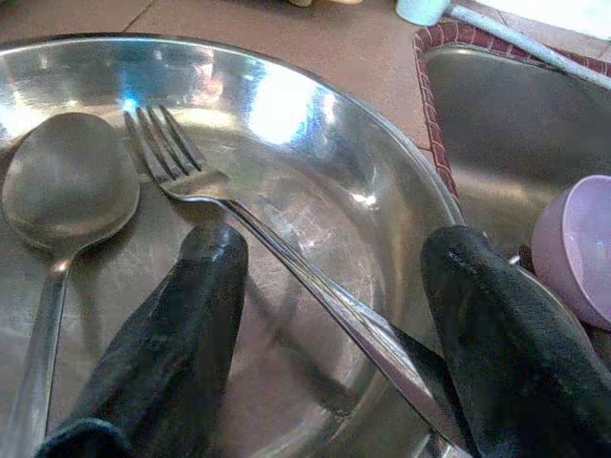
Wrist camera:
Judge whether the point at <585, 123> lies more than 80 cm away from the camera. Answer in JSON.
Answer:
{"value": false}
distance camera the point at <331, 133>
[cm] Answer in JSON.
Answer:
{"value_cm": 16.3}
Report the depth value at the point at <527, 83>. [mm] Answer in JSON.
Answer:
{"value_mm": 352}
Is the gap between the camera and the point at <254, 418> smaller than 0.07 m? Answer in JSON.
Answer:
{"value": false}
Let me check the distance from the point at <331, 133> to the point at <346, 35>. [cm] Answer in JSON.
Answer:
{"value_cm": 14.8}
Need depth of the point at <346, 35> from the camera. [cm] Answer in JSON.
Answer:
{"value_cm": 27.3}
